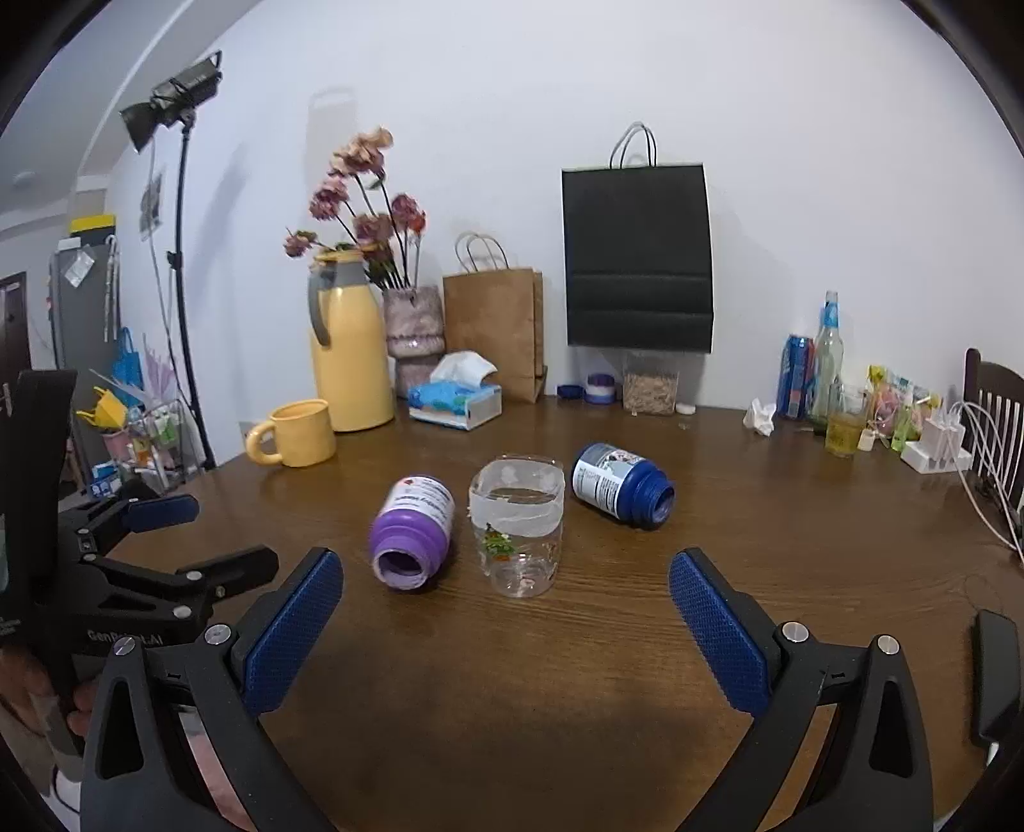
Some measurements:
To protect a centred gripper from the mug, on which side should a bumper pad go, right or left?
A: right
B: left
Answer: B
If I poke the mug on its right side, will it slide toward the centre of the photo?
A: yes
B: no
Answer: B
If the robot must leave behind whichever item appears nearer the top of the photo, which of the thermos jug or the bottle @ <412, 530> does it take?
A: the bottle
B: the thermos jug
Answer: A
Which fits the blank to make this false, closer to or farther from: 'the bottle @ <412, 530> is ___ the camera than the thermos jug'?
A: farther from
B: closer to
Answer: A
